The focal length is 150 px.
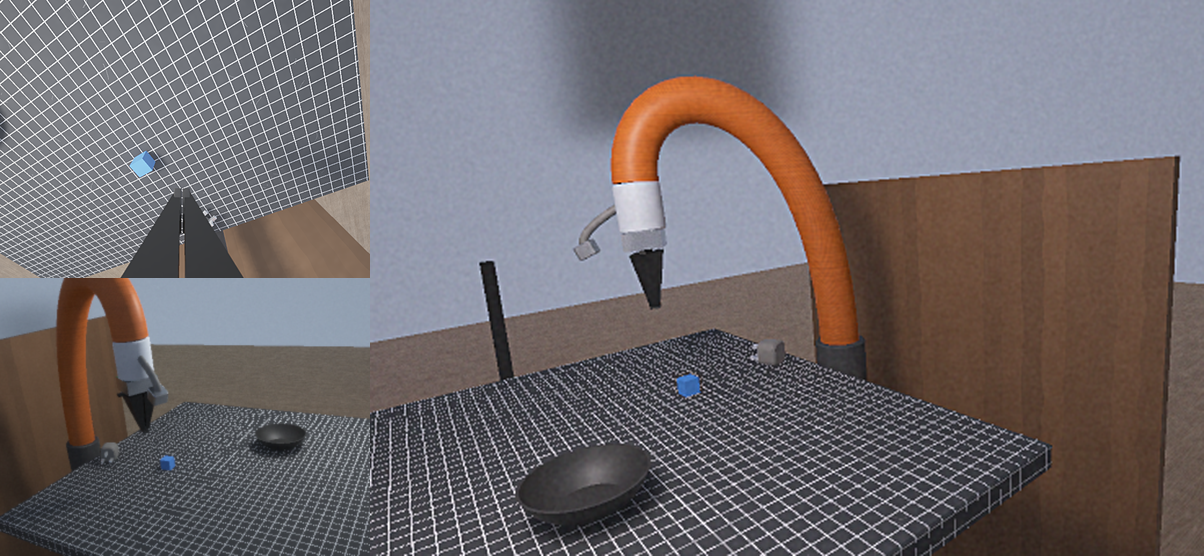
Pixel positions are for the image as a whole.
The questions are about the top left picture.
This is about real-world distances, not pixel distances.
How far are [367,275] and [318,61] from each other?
52.4cm

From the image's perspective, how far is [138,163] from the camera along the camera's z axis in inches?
8.79

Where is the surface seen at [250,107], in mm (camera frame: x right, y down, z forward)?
(91, -43, 213)

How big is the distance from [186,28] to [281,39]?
113 millimetres

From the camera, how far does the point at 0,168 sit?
26.0 cm

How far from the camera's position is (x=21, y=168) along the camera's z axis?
25.9 cm

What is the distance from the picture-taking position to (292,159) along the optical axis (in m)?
0.246

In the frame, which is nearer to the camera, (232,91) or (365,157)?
(232,91)

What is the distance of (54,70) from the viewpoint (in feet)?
0.647

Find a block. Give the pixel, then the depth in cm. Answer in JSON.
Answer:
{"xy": [143, 164], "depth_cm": 22.4}

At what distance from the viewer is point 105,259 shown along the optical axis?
36.1 cm

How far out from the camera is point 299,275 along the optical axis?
41.4 cm

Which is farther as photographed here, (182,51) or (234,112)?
(234,112)

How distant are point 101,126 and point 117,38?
4.70 inches

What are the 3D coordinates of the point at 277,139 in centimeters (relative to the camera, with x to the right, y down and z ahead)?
(14.1, 0.0, 23.2)

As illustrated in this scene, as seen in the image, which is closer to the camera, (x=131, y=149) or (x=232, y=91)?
(x=232, y=91)

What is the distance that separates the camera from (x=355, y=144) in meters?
0.234

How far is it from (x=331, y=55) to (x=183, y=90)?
0.186 meters
